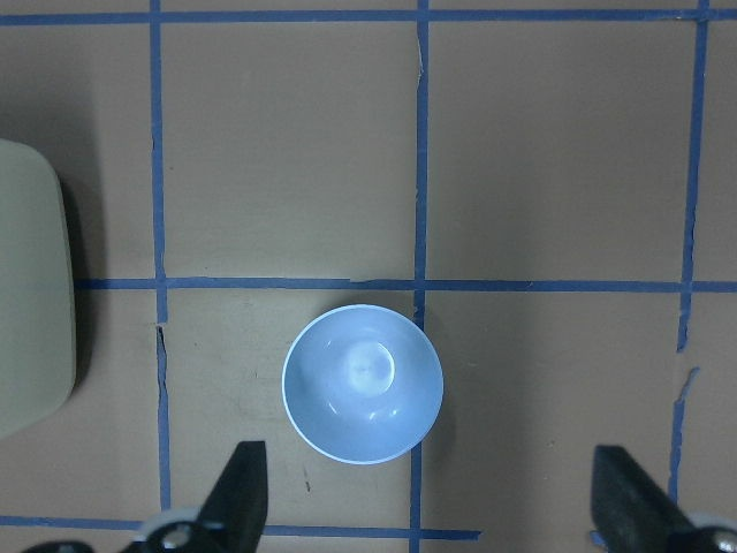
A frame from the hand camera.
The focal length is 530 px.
Can you tell how far point (168, 417) is from the camera, in cm? Answer in JSON.

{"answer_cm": 51.6}

Report the point-to-point distance between point (6, 527) and point (417, 248). Report lengths in cm. Answer in JSON.

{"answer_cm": 49.8}

How far from the camera would you say point (301, 307) is, in cm? Answer in JSON.

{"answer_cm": 50.2}

Less than 20 cm from the camera: is that where point (417, 248) is? Answer in JSON.

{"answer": false}

How far does point (6, 527) lie from the point of view of this shot, in cm? Answer in JSON.

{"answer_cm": 53.4}

Under 99 cm from the camera, point (165, 324)? Answer in JSON.

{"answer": true}

